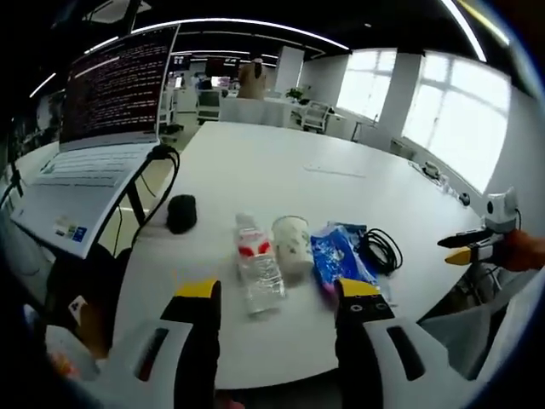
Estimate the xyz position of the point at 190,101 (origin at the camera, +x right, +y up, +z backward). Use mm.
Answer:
(-2028, 2337, -3317)

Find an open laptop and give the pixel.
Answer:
(102, 128)

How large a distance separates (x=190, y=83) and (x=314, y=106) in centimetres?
278.5

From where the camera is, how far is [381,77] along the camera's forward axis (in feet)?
8.48

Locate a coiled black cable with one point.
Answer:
(381, 249)

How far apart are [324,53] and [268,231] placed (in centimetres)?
636.4

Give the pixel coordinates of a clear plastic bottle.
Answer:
(258,266)

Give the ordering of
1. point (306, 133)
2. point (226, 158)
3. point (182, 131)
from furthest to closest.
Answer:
point (182, 131), point (306, 133), point (226, 158)

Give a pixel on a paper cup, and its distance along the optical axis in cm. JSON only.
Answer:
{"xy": [291, 245], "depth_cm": 26.0}

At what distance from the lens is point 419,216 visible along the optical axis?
534 mm

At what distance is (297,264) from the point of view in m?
0.25

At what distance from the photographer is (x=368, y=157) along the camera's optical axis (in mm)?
1007

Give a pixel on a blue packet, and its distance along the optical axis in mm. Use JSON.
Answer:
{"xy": [339, 254], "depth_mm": 293}

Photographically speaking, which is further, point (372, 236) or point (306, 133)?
point (306, 133)

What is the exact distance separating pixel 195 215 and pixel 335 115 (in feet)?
11.83

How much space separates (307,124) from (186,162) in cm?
324.3

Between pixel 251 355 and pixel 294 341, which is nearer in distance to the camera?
pixel 251 355

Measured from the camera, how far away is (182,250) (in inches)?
10.68

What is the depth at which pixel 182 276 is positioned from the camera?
0.23 m

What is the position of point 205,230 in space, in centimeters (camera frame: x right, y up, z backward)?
(-13.7, -5.1, -31.8)

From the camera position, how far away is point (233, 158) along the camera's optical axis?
0.60m

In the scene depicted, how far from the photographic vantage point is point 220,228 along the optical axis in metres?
0.33
